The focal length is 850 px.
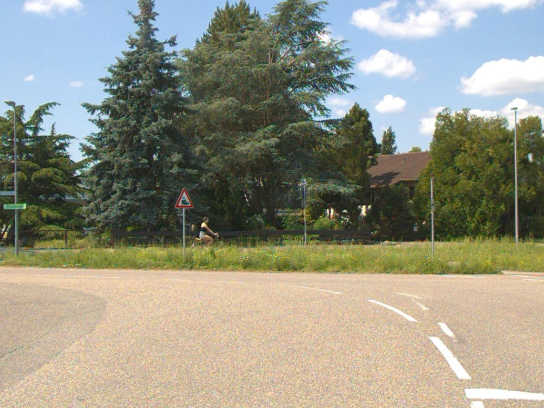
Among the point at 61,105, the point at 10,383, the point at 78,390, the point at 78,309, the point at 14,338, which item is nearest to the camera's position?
the point at 78,390

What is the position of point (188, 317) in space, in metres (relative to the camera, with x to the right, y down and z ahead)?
(-1.21, 1.57, 12.28)

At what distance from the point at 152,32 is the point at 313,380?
4495 cm

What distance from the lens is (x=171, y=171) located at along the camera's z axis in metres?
48.0

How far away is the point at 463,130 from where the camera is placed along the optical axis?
59.1 metres

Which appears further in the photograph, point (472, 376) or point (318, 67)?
point (318, 67)

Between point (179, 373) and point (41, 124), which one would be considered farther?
point (41, 124)

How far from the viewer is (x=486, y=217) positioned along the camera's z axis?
57.6 meters

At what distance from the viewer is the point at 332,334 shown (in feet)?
34.9

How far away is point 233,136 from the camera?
5568cm

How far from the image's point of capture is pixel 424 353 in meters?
9.21

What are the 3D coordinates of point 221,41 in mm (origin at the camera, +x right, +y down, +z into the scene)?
(-3905, -11867, 65191)

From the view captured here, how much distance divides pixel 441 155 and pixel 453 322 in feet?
161

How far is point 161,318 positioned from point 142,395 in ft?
16.8

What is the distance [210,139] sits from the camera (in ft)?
180

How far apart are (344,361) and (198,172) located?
4275 centimetres

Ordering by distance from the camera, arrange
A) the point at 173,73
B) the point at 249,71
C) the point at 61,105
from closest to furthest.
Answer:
the point at 173,73 < the point at 249,71 < the point at 61,105

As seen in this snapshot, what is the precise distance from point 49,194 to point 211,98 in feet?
72.0

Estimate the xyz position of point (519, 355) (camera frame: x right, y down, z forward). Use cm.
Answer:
(273, 159, 933)

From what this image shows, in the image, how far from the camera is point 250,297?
15225mm

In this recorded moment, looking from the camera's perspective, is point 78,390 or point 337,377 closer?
point 78,390

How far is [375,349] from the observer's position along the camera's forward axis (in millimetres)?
9435

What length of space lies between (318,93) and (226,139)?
6.71 meters
